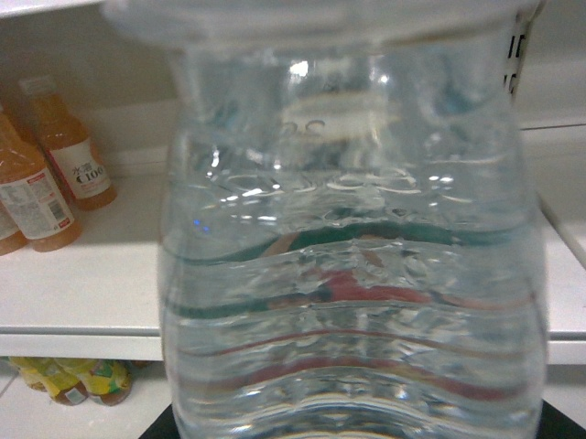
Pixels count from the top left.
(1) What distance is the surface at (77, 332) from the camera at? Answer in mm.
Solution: 373 millimeters
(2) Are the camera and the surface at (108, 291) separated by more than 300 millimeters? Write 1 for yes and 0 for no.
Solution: 1
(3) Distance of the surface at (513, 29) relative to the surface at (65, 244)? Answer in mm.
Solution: 653 millimeters
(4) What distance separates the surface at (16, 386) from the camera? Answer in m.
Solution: 0.68 meters
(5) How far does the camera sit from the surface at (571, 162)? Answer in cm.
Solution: 50 centimeters
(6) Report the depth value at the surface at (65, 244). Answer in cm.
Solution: 49 centimeters
